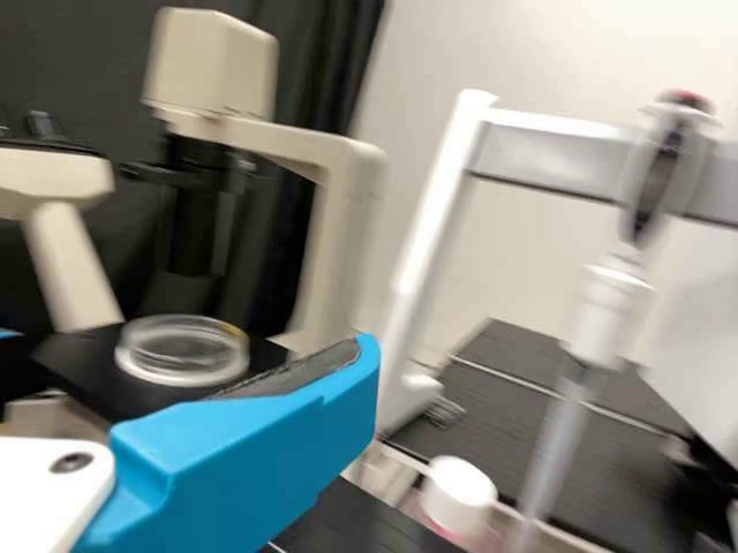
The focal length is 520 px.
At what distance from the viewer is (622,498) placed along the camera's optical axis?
0.402 metres

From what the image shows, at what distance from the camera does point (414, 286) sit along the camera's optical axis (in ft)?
1.282

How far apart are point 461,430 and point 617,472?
131 millimetres

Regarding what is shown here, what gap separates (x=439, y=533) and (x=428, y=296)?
6.65 inches

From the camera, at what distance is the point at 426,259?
0.391 meters

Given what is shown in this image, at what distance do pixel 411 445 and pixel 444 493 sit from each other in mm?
96

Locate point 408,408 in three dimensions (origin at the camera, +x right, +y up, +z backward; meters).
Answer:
(0.035, -0.116, -0.456)

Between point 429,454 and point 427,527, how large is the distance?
0.092 meters

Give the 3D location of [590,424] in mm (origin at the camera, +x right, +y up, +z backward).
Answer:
(224, -150, -526)

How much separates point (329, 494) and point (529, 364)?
411 millimetres

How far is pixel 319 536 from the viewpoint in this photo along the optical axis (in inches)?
11.84

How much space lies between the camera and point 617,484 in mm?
420

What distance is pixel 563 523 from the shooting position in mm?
360

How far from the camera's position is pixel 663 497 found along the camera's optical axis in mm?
411

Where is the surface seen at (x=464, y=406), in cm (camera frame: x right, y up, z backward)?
(9.5, -13.0, -51.8)

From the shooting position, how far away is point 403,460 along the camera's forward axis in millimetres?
414

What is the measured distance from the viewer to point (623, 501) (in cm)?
39.6
